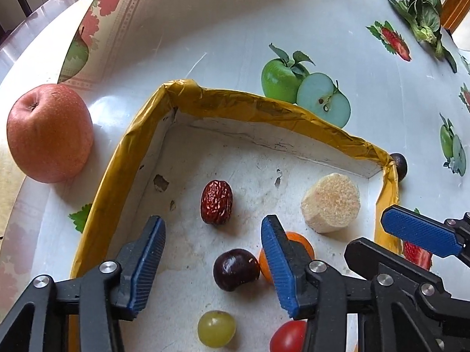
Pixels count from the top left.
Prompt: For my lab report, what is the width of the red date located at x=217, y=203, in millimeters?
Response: It's about 21 mm across.

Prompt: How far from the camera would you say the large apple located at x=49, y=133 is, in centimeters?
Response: 12.3 cm from the camera.

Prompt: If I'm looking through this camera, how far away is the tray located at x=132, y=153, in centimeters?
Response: Maybe 13.0 cm.

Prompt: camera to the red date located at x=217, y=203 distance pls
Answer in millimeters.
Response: The red date located at x=217, y=203 sits about 148 mm away.

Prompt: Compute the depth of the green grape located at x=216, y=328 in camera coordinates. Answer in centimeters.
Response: It's about 11.5 cm away.

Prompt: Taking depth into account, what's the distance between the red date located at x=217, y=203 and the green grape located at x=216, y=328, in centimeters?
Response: I get 7.9 cm.

